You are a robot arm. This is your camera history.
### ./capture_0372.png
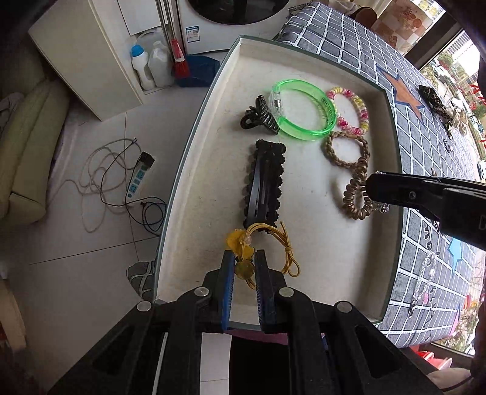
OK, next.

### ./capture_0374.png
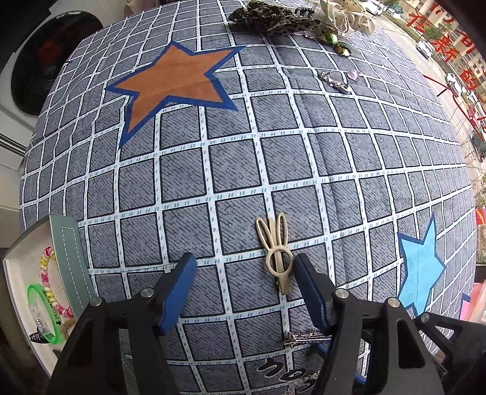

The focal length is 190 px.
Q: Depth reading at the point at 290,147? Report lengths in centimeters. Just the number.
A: 13.8
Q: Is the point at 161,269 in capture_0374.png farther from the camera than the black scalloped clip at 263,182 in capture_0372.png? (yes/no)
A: no
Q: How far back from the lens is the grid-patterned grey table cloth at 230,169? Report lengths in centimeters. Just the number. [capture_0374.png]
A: 13.5
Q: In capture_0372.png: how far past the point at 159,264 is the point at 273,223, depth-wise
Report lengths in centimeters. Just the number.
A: 3.5
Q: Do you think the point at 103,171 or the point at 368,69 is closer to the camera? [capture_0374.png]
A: point at 103,171
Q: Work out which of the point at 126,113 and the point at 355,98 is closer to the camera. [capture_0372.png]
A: point at 355,98
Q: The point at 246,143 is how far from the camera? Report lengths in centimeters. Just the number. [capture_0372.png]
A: 17.1
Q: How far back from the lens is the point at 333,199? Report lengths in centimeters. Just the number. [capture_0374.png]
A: 13.5
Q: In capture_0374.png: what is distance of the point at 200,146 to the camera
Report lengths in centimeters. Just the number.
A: 13.6
